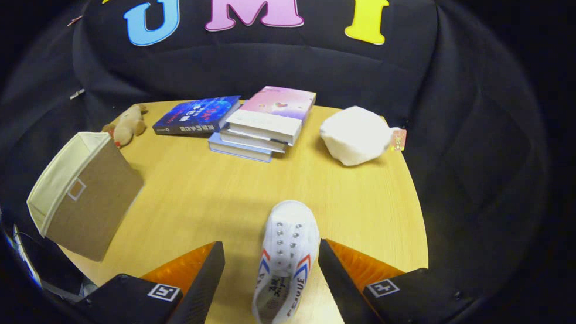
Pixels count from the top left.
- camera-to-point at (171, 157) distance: 18.1 inches
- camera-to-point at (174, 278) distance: 2.9 inches
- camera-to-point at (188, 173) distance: 16.4 inches
